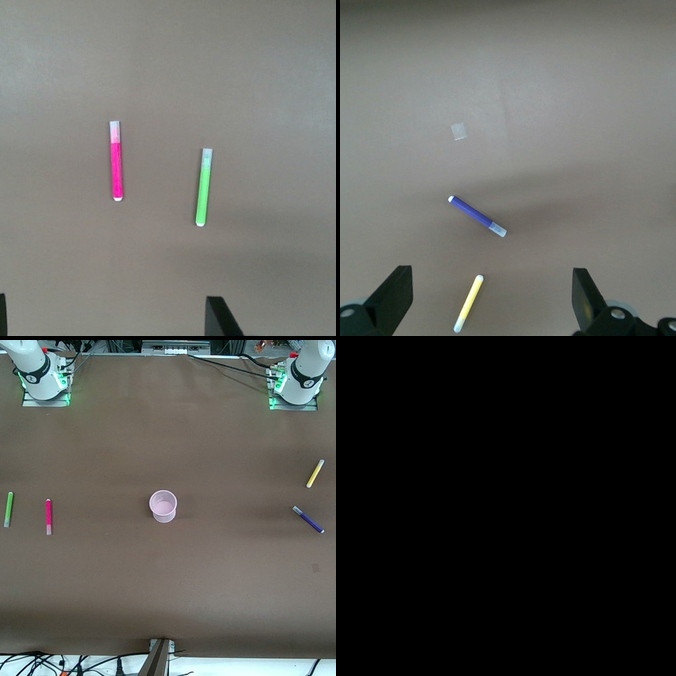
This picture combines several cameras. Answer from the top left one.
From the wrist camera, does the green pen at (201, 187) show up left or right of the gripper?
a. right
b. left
a. right
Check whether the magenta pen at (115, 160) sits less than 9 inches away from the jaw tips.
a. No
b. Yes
a. No
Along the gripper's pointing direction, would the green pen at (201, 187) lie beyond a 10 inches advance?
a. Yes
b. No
a. Yes
